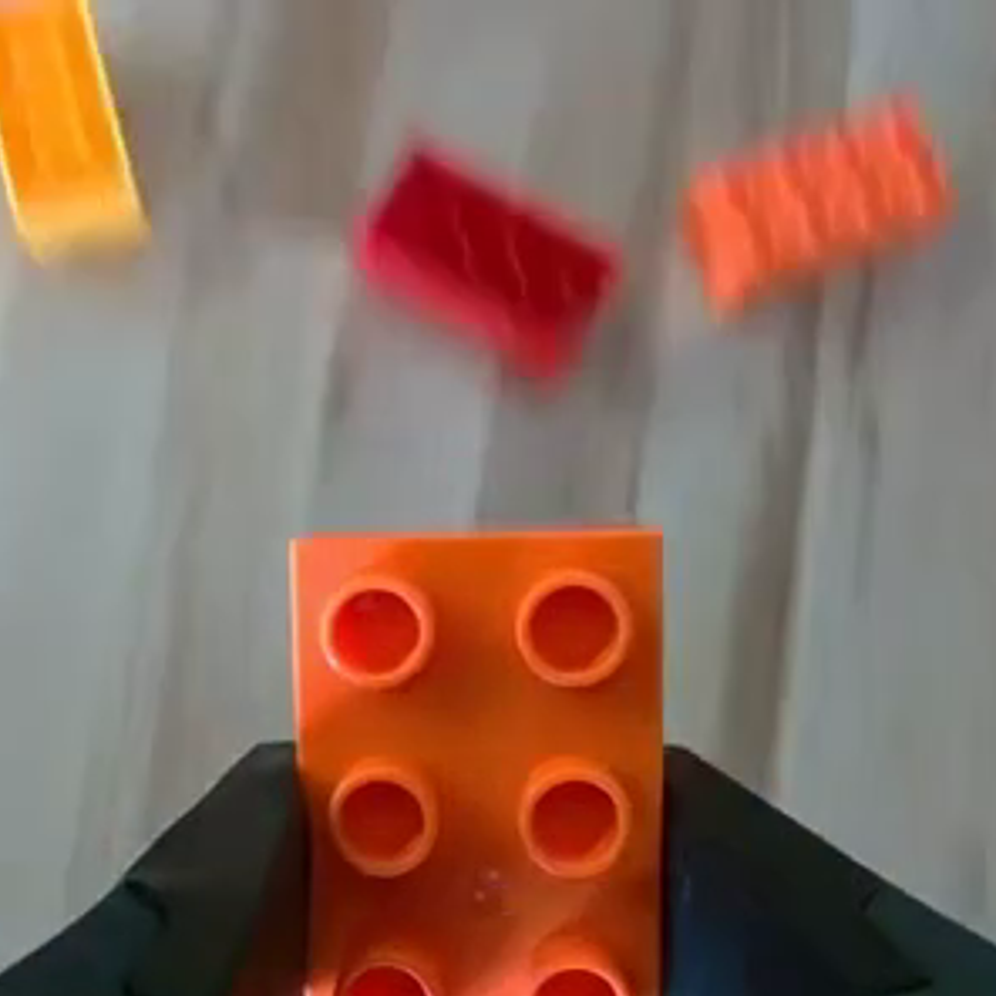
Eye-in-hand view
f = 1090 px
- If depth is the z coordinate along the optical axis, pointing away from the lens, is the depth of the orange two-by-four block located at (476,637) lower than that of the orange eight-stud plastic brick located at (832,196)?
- Yes
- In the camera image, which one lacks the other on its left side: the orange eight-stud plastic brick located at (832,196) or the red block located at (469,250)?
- The red block
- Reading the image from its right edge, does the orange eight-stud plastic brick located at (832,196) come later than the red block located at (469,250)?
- No
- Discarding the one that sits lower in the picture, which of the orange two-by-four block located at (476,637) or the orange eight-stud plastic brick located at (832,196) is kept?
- The orange eight-stud plastic brick
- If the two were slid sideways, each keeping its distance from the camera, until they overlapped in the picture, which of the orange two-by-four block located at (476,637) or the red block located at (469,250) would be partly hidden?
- The red block
